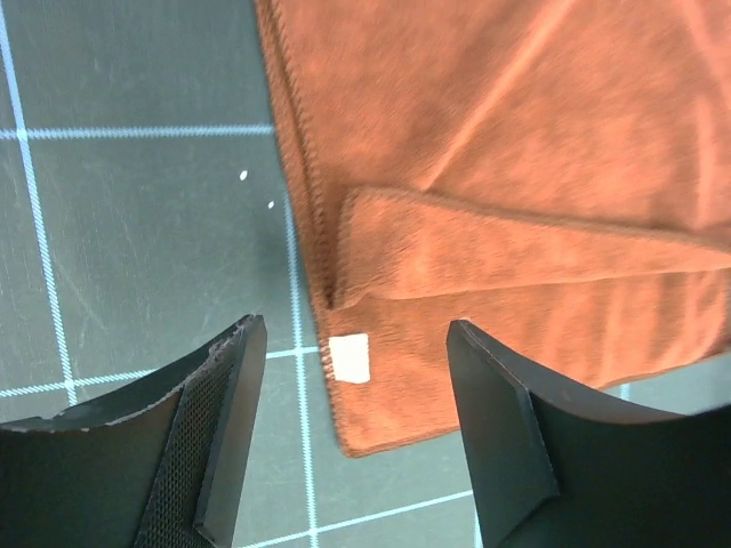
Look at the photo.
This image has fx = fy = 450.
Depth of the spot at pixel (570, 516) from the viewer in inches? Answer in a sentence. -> It's 2.7 inches away.
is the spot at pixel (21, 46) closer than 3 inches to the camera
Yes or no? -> no
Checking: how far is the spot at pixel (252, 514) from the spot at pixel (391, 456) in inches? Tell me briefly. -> Just about 3.2 inches.
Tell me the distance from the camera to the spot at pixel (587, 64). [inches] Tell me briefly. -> Roughly 9.3 inches.
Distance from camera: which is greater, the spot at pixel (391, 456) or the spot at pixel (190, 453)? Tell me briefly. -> The spot at pixel (391, 456).
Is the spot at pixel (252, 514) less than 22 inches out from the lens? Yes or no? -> yes
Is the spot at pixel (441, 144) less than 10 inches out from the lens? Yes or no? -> yes
